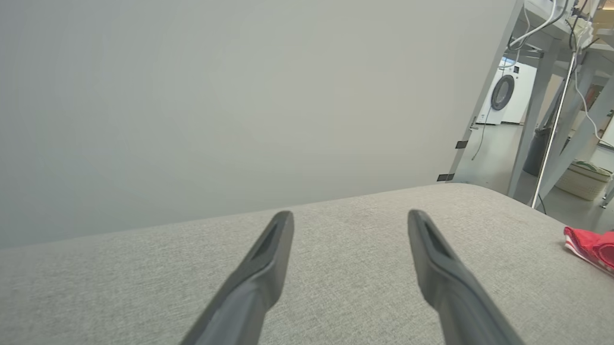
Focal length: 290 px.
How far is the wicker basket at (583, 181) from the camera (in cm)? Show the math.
Physical size ≈ 23.4 cm
Endpoints: (577, 196), (590, 164)
Size in pixels = √((590 − 577)² + (196 − 164)²) = 35 px
Depth = focal length × physical size / size in pixels = 290 × 23.4 / 35 = 193.9 cm
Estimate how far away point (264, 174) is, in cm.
51.6
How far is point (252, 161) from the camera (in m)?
0.493
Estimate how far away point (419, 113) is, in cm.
61.6
